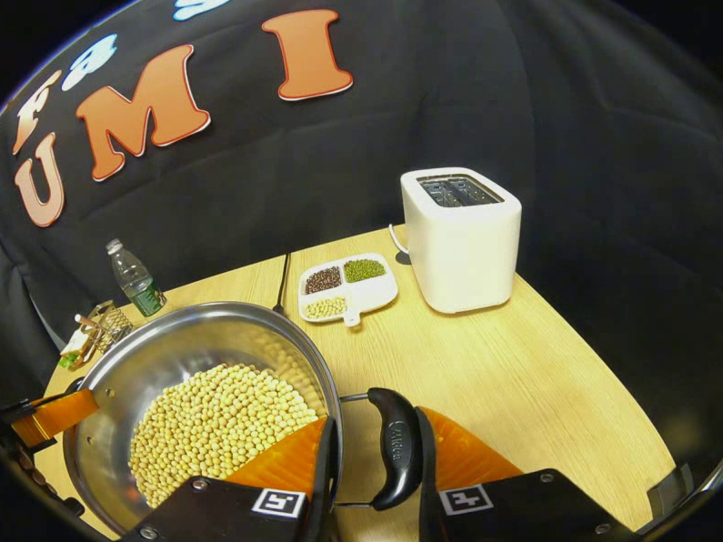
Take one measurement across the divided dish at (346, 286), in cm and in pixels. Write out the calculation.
Actual size ≈ 15.6 cm
Opposite edges: (297, 305), (394, 280)
Size in pixels = √((394 - 297)² + (305 - 280)²) = 100 px
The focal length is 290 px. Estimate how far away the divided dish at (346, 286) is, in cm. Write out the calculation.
Depth = focal length · actual size / size in pixels = 290 · 15.6 / 100 = 45.2 cm
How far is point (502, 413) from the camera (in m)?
0.24
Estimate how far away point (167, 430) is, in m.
0.19
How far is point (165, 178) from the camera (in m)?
0.50
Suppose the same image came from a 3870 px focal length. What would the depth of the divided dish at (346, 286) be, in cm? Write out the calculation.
Depth = focal length · actual size / size in pixels = 3870 · 15.6 / 100 = 603.7 cm
